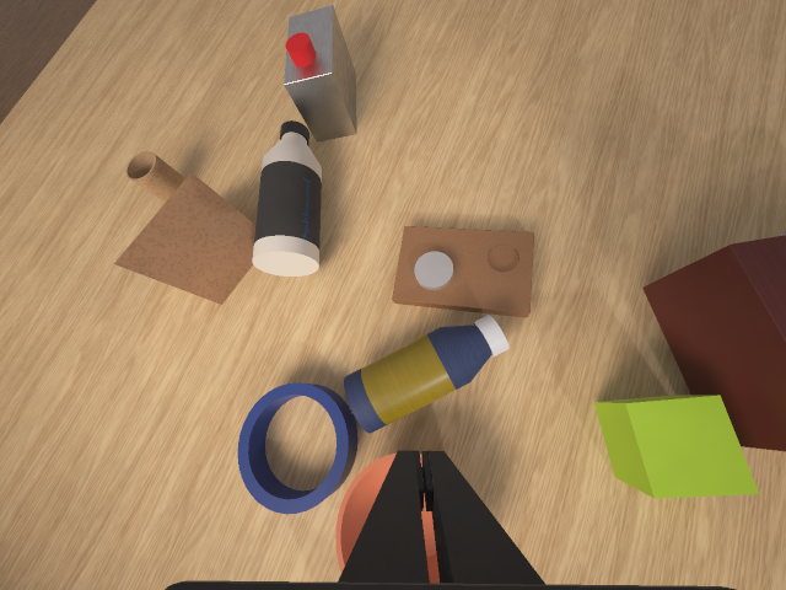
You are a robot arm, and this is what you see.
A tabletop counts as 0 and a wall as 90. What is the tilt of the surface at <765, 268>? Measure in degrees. 11 deg
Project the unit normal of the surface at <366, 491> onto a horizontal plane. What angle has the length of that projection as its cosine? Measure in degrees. 32 deg
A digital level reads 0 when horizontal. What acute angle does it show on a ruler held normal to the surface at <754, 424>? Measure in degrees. 11 deg
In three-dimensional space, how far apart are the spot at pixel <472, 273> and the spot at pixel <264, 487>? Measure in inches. 9.5 inches
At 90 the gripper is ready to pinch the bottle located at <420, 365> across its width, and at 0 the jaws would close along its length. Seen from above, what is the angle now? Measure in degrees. 26 deg
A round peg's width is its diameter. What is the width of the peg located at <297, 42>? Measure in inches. 1.0 inches
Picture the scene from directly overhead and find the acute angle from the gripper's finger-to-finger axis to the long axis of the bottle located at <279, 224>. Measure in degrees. 87 deg
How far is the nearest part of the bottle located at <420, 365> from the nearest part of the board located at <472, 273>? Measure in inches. 0.4 inches
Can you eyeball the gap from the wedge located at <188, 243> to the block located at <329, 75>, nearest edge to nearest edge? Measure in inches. 4.9 inches
